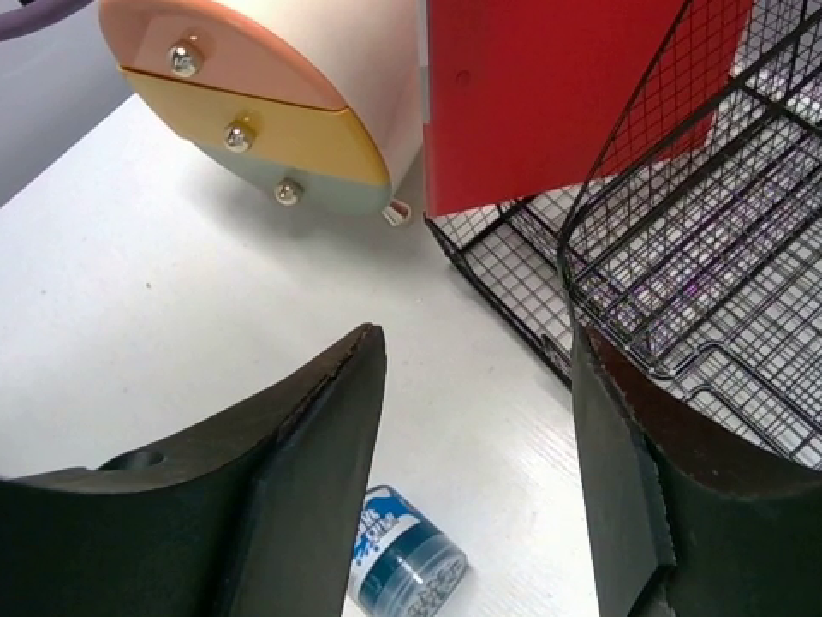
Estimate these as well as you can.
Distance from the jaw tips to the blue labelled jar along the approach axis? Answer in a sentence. Along the tool axis, the blue labelled jar sits beyond the tool tip by 3.0 centimeters.
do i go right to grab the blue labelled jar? No
